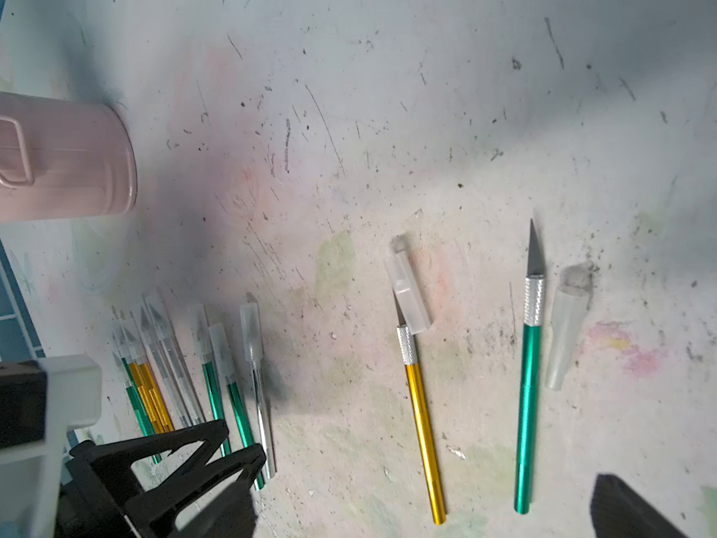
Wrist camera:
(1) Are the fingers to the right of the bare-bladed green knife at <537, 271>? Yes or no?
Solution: no
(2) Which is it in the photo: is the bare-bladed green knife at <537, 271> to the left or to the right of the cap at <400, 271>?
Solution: right
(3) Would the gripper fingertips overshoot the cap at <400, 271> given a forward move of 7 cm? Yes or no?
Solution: no
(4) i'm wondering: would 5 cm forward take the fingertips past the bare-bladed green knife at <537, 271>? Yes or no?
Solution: no
